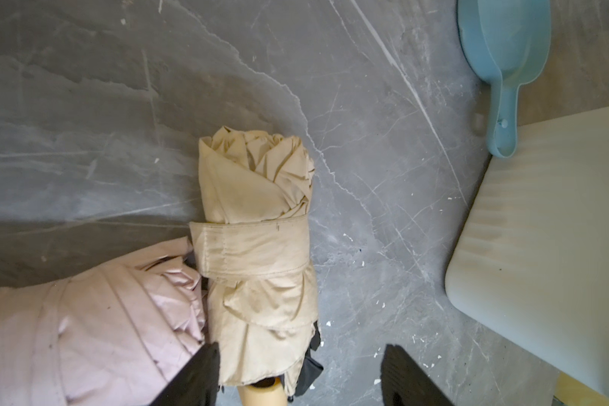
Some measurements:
gripper-frame up/down to the tan fabric umbrella located at x=256, y=167 (mm; use signs: + is down) ... -50
the beige fabric umbrella located at x=56, y=352 horizontal offset from tool tip (mm; count right as positive) ... -101
forward TCP travel left to the deep white plastic storage box located at x=551, y=272 (mm) ... 99
